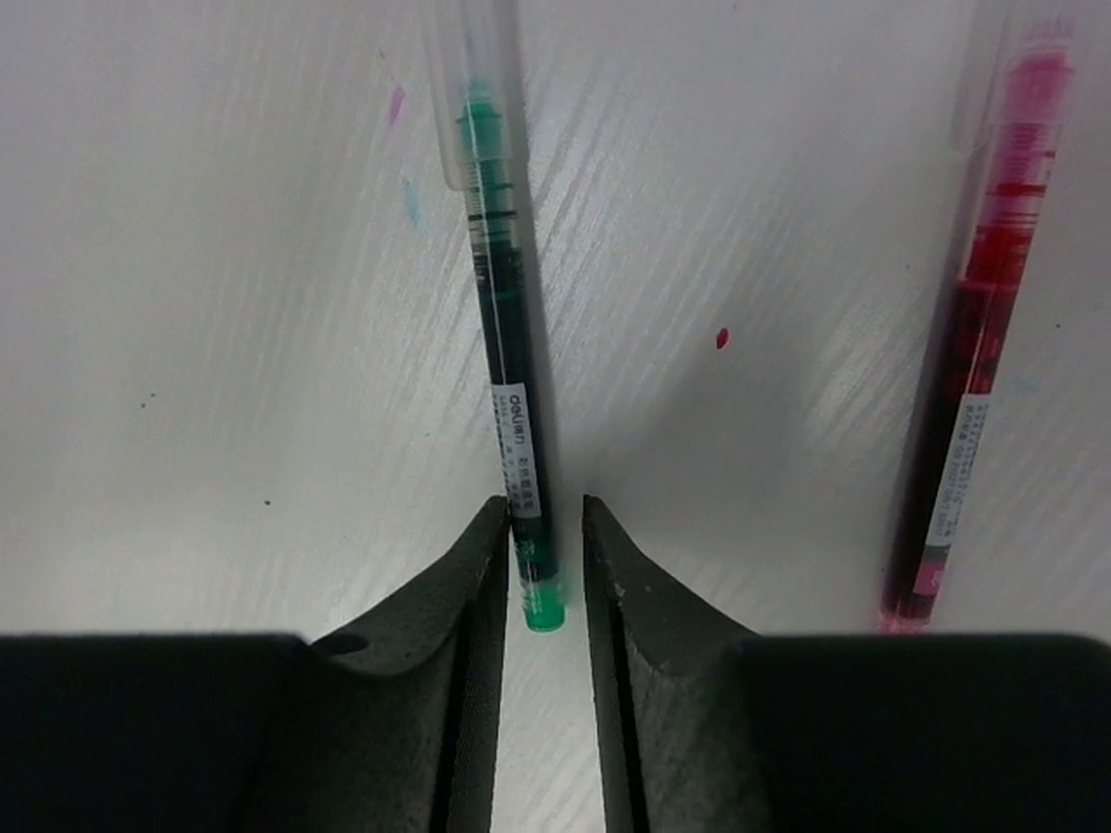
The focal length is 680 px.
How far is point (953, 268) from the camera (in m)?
0.120
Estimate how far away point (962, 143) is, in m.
0.114
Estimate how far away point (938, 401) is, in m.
0.125
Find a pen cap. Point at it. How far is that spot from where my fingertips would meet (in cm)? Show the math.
Where the fingertips would meet: pixel (543, 513), depth ~ 14.9 cm
Pen cap: pixel (469, 44), depth ~ 13.0 cm
Forward = object depth - fingertip depth = 13.0 - 14.9 = -1.9 cm
Right of the fingertips ~ -1.4 cm
Down from the fingertips ~ -9.3 cm
Total distance = sqrt(forward**2 + right**2 + down**2) = sqrt((-1.9)**2 + (-1.4)**2 + (-9.3)**2) = 9.6 cm
